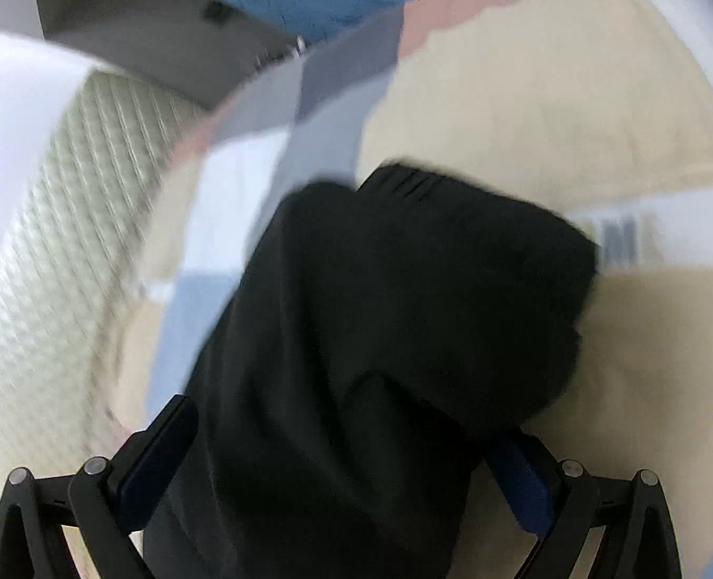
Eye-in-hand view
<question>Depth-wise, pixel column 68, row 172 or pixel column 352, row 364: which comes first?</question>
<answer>pixel column 352, row 364</answer>
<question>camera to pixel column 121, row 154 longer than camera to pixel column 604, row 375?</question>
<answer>yes</answer>
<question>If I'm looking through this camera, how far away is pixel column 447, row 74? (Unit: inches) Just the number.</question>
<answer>7.6</answer>
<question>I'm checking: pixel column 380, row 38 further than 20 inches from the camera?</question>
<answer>no</answer>
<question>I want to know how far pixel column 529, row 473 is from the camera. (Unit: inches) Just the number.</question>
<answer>2.6</answer>
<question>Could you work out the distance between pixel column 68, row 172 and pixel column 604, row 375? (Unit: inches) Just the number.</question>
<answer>36.1</answer>
